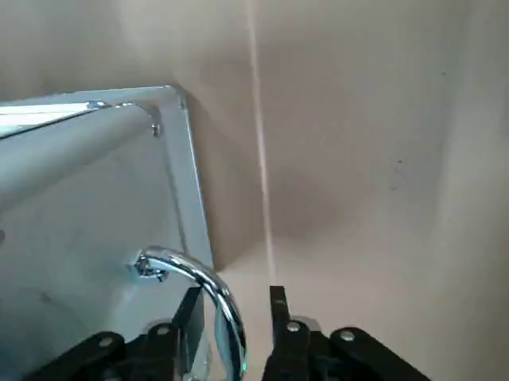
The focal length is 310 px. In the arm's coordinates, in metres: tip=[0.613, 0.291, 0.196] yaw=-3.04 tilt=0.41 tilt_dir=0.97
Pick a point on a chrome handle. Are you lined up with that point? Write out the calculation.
Chrome handle: pixel (213, 288)
Where the gripper would land: (296, 172)
Gap right in the picture ≈ -0.012 m
Gap up in the picture ≈ 0.006 m (as if seen from straight overhead; perspective puts the point's pixel below the landing spot)
Picture right, in the arm's axes = (cos(yaw), sin(yaw)) = (cos(-3.04), sin(-3.04)) = (-0.995, -0.101)
Picture up, in the arm's axes = (-sin(yaw), cos(yaw)) = (0.101, -0.995)
Move = gap right · picture right + gap up · picture up = -0.012 · (-0.995, -0.101) + 0.006 · (0.101, -0.995) = (0.013, -0.005) m
New position = tip + move = (0.613, 0.291) + (0.013, -0.005) = (0.626, 0.286) m
Length of the move = √(0.013² + (-0.005)²) = 0.014 m
Lined up (within 0.02 m)? 0.014 < 0.02, so yes
